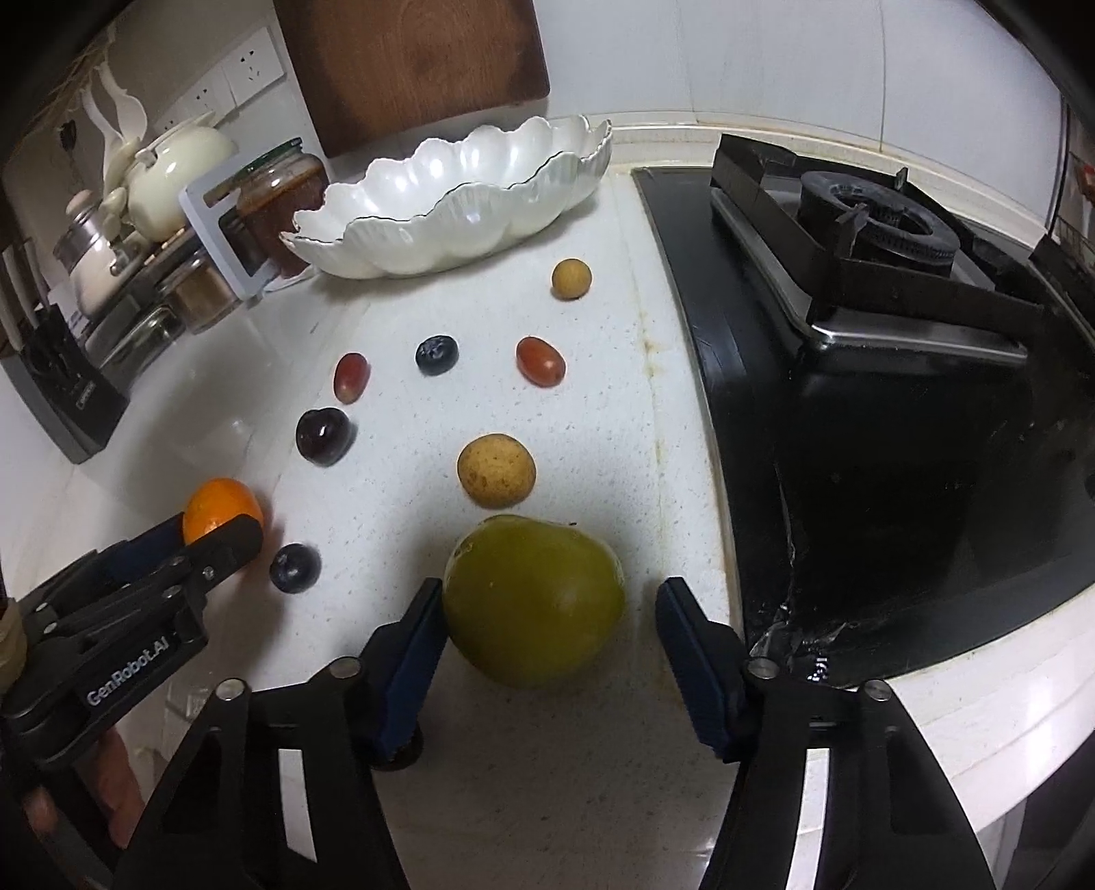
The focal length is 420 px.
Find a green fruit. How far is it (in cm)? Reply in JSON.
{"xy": [534, 594], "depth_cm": 9.0}
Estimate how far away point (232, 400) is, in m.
0.25
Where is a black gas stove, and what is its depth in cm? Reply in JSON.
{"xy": [898, 365], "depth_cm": 15.4}
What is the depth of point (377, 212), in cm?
34.3
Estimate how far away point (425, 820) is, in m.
0.10
